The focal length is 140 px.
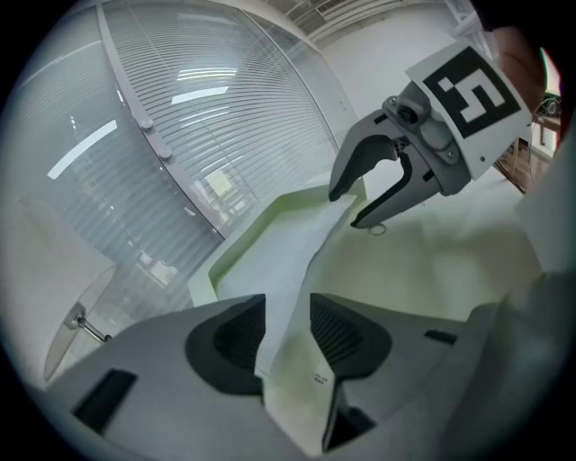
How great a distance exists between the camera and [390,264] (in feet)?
0.433

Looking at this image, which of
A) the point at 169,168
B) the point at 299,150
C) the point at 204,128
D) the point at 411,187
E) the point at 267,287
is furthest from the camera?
the point at 299,150

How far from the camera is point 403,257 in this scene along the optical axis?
128mm

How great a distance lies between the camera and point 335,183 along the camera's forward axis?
5.67 inches

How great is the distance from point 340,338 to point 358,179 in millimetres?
220

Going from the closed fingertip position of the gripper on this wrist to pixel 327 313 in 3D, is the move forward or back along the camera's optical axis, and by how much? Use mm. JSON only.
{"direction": "back", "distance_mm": 33}

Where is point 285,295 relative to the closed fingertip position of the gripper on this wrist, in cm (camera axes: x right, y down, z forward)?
(-1.3, 3.1, 5.0)

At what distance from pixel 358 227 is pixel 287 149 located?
0.519m

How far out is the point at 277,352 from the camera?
11.0 centimetres

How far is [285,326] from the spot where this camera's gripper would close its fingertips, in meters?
0.060

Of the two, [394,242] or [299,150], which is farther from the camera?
[299,150]

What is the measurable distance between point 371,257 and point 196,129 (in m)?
0.476

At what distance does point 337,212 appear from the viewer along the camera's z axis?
23.6 centimetres

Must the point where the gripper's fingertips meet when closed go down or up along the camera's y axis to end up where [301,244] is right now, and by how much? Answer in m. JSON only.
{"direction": "up", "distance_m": 0.027}

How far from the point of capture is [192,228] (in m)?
0.276

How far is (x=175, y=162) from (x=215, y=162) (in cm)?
10.8

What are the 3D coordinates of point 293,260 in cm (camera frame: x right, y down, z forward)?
(0.6, 4.8, 19.9)

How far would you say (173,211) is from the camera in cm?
24.6

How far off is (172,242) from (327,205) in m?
0.339

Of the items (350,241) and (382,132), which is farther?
(350,241)

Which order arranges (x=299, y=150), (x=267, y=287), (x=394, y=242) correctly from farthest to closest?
1. (x=299, y=150)
2. (x=267, y=287)
3. (x=394, y=242)

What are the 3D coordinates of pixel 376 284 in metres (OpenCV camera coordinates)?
(0.092, 0.059, 0.125)

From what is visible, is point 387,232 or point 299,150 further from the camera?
point 299,150

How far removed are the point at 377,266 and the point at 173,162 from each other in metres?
0.409

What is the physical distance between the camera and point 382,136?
9.7cm

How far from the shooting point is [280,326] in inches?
5.20

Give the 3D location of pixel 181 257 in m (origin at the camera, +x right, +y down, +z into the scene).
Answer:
(-0.244, 0.067, 0.254)
